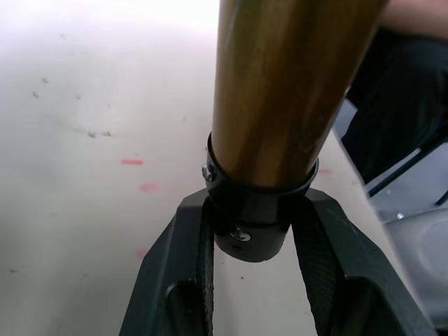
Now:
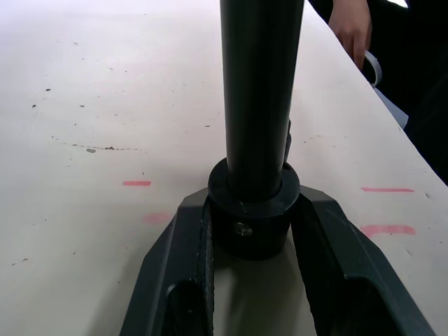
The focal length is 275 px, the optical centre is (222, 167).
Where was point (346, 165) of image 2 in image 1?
hidden
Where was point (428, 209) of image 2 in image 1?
[344, 203]
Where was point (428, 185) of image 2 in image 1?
[346, 186]
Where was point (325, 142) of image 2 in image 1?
hidden
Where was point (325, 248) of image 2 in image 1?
on the gripper
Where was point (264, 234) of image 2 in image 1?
on the gripper
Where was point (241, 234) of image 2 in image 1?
on the gripper
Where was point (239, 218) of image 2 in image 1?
on the gripper
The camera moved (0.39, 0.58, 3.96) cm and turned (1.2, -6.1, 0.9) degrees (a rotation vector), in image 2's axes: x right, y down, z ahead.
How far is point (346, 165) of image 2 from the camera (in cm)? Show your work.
Match in image 1: hidden, so can't triangulate
Depth by eye ≈ 12.1 cm
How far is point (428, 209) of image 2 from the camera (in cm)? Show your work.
Match in image 1: (344, 203)
Lens distortion: small
Without the rotation = (344, 203) rotated by (-1.2, 6.1, -0.9) degrees = (382, 209)
Shift in x = 382 - 428 = -46 px
Pixels from centre = 382 - 222 = 160 px
Depth = (focal length × move right - pixels from centre × move ahead) / shift = (275 × 0.39 - 160 × 3.96) / (-46) = (107.25 - 633.6) / (-46) = -526.35 / (-46) = 11.4 cm
